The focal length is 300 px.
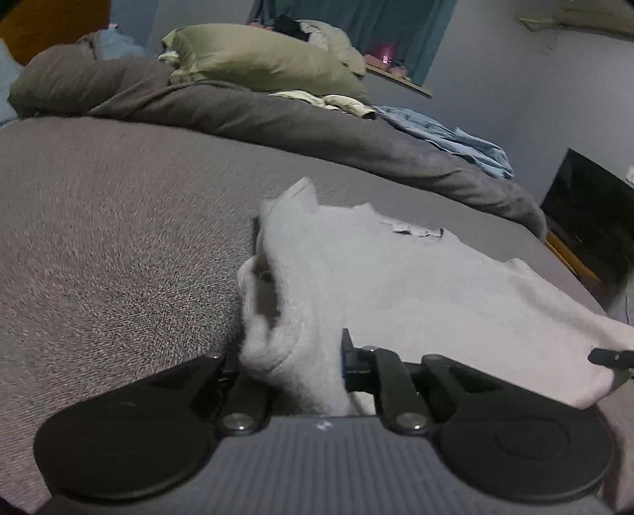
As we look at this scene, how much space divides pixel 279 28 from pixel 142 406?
8.143 ft

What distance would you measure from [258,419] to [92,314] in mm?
226

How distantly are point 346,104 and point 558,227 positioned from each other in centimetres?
147.5

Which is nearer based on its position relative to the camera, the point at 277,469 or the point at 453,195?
the point at 277,469

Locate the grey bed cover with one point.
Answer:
[99, 237]

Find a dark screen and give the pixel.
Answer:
(586, 214)

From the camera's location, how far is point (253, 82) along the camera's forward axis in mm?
738

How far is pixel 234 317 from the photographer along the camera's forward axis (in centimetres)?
25.2

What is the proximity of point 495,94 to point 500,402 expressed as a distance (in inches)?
110.83

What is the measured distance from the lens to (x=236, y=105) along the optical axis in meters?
0.628

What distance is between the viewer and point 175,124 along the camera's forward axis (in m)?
0.639

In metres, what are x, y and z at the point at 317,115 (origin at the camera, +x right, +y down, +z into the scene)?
(-0.016, -0.391, 0.683)

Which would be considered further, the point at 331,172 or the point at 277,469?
the point at 331,172

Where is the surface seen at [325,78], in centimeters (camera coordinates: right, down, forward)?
(0.5, -65.0, 85.8)

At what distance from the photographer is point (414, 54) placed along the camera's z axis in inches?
78.94

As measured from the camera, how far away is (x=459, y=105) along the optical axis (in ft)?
6.740

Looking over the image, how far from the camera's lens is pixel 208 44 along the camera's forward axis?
66.3 centimetres

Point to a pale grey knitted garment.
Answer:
[396,285]

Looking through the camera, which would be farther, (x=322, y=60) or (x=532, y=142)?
(x=532, y=142)

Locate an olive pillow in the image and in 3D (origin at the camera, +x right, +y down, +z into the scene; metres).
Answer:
[258, 59], at (-0.196, -0.623, 0.700)

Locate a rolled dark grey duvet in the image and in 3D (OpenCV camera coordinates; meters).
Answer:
(317, 131), at (-0.016, -0.340, 0.676)

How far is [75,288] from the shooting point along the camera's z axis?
0.665ft
